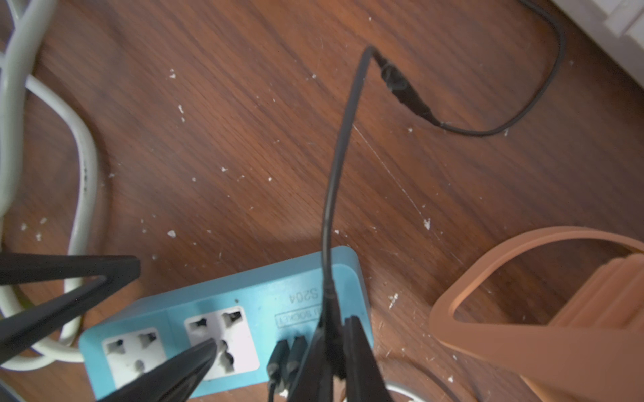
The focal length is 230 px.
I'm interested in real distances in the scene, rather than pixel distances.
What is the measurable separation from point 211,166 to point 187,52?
0.07 meters

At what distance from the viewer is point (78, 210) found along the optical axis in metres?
0.14

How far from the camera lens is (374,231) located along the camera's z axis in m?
0.14

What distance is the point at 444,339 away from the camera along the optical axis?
0.375 ft

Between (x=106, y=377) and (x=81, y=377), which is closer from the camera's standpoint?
(x=106, y=377)

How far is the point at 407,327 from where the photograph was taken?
0.474 feet

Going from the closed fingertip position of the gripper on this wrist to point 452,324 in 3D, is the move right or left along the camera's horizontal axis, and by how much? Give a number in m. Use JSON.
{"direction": "right", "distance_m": 0.065}

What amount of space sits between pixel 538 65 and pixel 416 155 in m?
0.08

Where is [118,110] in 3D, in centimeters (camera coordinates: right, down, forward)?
(-13.6, -5.6, 14.6)

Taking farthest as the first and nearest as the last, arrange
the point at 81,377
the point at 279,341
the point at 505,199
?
the point at 81,377 → the point at 505,199 → the point at 279,341

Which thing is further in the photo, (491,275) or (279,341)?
(491,275)

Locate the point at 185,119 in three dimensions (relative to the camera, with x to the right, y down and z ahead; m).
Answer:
(-0.090, -0.050, 0.144)

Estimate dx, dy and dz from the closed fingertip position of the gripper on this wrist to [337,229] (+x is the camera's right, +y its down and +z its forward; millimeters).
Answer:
(6, -35, 47)

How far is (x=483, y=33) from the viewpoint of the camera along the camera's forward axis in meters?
0.13

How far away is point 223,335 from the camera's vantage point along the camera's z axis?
116 mm

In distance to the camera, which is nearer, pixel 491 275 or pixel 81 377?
pixel 491 275

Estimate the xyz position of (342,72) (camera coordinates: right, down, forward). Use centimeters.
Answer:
(1.0, -7.3, 13.6)

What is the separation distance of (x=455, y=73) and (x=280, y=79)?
0.341 feet

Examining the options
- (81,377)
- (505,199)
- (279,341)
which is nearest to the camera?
(279,341)

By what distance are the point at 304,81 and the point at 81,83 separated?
14.7 cm

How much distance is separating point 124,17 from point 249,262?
0.16m

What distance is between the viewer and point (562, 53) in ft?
0.41

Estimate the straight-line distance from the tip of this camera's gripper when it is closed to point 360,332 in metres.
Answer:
0.02

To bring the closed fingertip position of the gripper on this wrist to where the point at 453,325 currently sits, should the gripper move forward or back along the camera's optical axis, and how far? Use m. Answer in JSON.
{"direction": "forward", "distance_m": 0.021}

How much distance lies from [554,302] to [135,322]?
0.795 feet

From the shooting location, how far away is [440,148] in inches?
5.34

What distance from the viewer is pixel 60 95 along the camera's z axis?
148 mm
